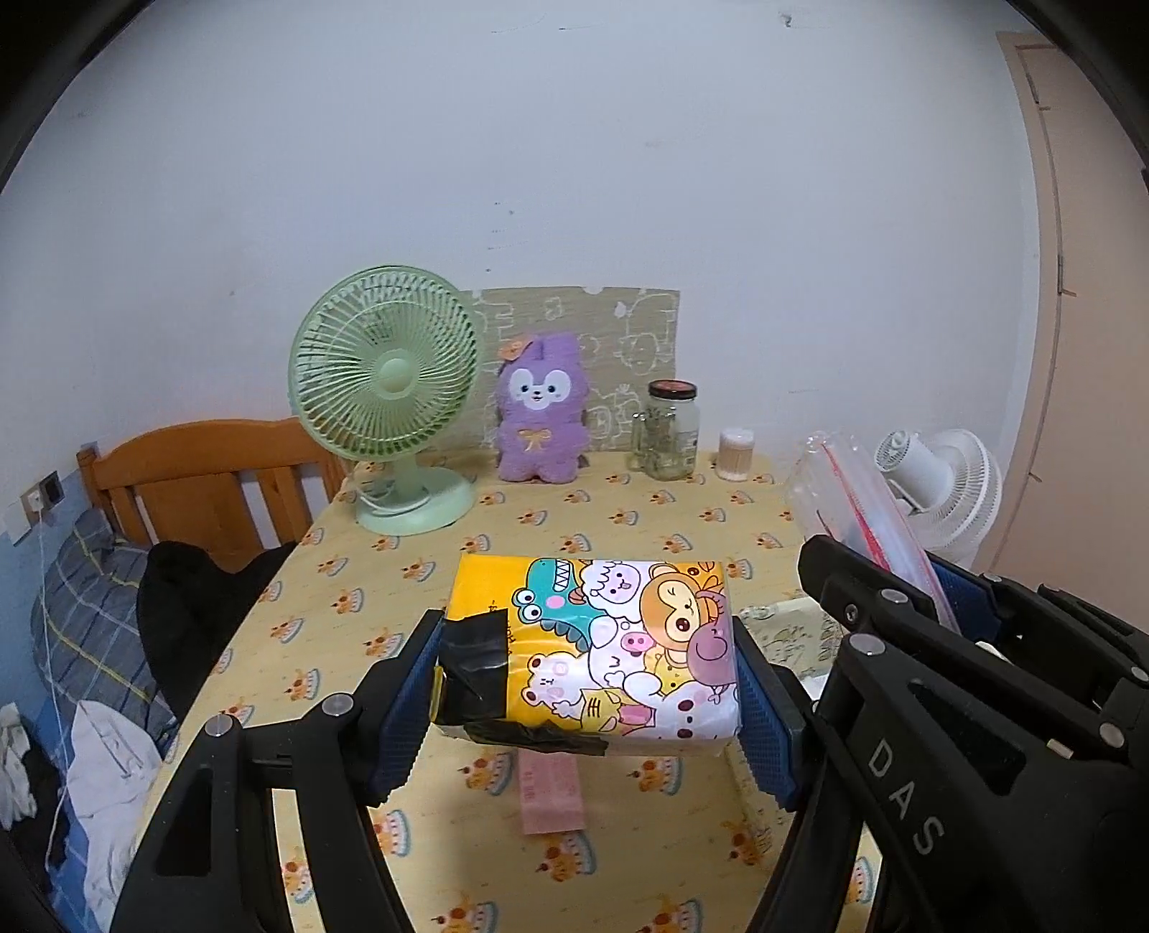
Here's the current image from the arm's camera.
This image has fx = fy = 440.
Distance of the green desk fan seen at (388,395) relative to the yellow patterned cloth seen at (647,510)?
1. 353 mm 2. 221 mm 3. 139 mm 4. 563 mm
1. 353 mm
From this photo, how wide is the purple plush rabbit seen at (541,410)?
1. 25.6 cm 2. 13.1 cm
2. 13.1 cm
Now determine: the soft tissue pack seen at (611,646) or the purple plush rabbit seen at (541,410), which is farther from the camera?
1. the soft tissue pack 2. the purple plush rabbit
2. the purple plush rabbit
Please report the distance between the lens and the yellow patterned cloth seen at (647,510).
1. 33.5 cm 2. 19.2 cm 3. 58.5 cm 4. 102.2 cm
3. 58.5 cm
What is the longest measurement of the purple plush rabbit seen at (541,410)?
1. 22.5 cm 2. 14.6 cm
1. 22.5 cm
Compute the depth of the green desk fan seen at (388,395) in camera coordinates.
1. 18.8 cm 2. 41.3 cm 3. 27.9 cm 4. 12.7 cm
2. 41.3 cm
